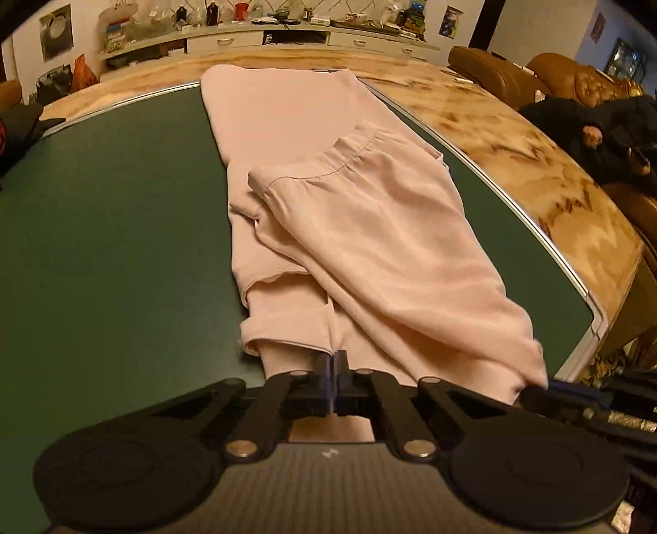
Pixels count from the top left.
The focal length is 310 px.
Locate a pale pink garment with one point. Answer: (349, 214)
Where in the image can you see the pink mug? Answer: Not in this picture
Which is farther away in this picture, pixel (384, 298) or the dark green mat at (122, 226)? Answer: The dark green mat at (122, 226)
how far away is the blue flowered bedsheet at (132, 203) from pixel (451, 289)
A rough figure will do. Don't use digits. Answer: Not in frame
